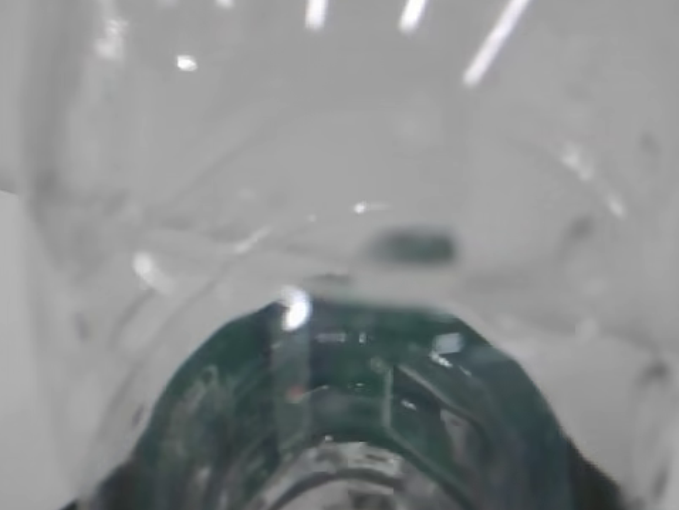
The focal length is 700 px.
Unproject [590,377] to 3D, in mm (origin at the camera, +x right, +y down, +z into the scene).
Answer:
(172, 84, 477)

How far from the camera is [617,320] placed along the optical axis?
48.8cm

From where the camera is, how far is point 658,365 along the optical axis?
49.3 cm

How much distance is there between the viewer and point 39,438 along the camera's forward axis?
432mm

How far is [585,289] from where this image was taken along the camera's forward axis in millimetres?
485

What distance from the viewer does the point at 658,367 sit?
0.493m

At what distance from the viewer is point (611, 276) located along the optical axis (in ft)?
1.585

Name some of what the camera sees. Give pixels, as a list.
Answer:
- bottle (364, 304)

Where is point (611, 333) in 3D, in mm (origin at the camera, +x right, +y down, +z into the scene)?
(191, 55, 488)

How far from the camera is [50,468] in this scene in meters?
0.414

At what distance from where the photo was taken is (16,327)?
0.513 meters
